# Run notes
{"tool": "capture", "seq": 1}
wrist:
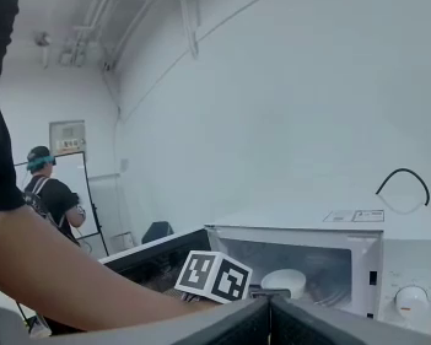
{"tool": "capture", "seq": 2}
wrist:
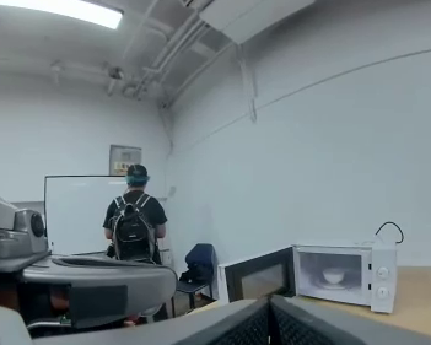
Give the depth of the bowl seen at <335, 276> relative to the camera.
55.8cm

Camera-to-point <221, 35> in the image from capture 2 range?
206.1cm

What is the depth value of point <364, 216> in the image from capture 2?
83.7cm

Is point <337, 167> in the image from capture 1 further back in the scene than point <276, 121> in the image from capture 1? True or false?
false

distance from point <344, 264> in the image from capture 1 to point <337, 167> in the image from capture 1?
41.0cm

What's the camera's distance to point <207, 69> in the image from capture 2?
238.1cm

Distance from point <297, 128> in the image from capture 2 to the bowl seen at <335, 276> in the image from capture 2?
107.5cm

